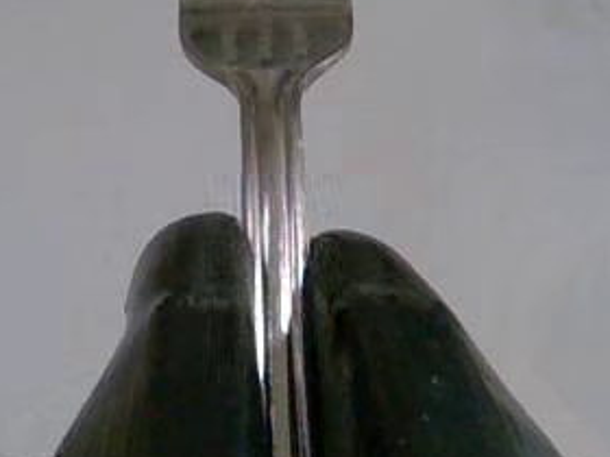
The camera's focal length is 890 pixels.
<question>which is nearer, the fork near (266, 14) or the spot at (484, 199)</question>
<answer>The fork near (266, 14).</answer>
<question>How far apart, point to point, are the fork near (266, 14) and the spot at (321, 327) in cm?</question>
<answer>About 5.9 centimetres.</answer>
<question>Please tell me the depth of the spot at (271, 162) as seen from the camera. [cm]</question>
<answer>About 11.1 centimetres.</answer>
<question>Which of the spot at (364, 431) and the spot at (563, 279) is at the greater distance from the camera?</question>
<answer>The spot at (563, 279).</answer>
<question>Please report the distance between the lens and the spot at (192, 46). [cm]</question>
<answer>About 12.1 centimetres.</answer>
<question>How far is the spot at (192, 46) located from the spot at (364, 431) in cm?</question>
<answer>About 7.1 centimetres.</answer>
